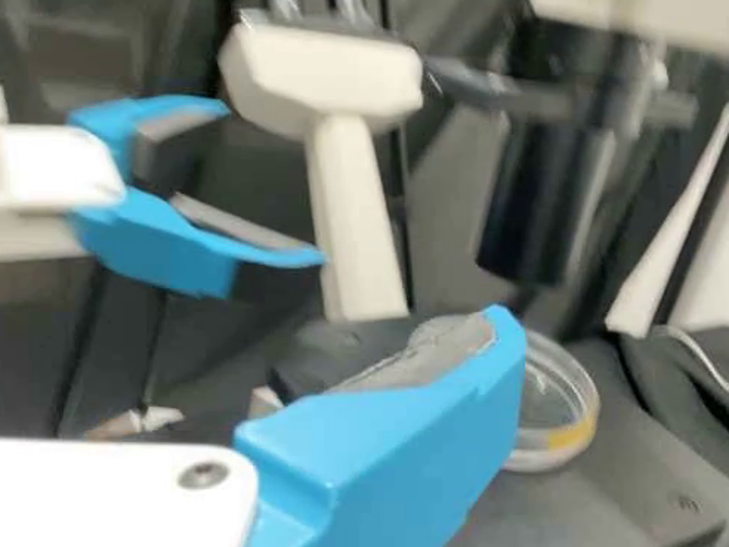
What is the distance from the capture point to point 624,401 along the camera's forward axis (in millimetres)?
347

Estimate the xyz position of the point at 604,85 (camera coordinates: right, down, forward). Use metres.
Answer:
(0.088, -0.069, 0.228)

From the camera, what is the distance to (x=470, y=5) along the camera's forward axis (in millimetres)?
806

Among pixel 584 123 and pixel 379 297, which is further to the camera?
pixel 379 297

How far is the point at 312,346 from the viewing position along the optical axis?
350 mm

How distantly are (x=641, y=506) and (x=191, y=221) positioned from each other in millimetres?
235

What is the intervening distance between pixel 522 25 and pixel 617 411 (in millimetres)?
208

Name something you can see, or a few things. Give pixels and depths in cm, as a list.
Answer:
- stage (643, 485): 28.5 cm
- dish (568, 404): 32.9 cm

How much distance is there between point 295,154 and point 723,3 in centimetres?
75.7

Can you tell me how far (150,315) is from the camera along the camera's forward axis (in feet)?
3.373

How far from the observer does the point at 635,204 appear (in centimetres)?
101.1

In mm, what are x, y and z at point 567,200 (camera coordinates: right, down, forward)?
(81, -29, 252)

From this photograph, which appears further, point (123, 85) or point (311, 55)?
point (123, 85)

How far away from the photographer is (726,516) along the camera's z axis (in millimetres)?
271

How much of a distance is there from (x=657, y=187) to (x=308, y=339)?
2.729 ft

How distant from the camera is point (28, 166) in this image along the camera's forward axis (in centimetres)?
30.7

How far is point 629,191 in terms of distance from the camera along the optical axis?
3.274 feet

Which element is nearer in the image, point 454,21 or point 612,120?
point 612,120
